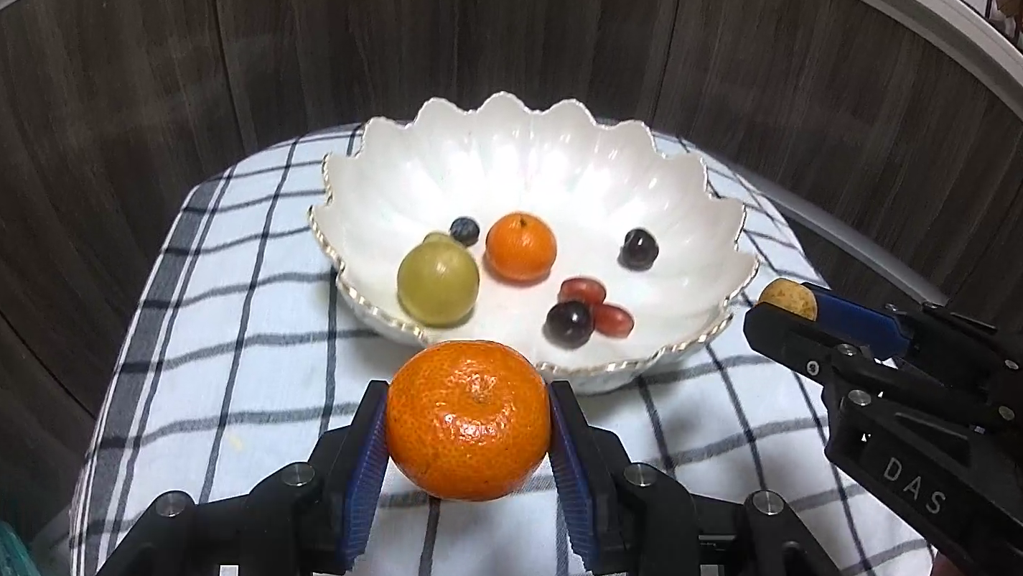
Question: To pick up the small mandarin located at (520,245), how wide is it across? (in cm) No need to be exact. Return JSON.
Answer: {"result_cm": 5}

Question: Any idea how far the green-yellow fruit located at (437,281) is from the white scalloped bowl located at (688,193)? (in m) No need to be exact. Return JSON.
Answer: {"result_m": 0.21}

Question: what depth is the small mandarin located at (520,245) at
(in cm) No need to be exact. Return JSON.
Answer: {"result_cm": 27}

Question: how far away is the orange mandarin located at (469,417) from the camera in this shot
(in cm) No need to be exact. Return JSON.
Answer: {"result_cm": 10}

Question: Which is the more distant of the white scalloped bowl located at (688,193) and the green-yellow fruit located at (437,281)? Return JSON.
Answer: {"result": "white scalloped bowl"}

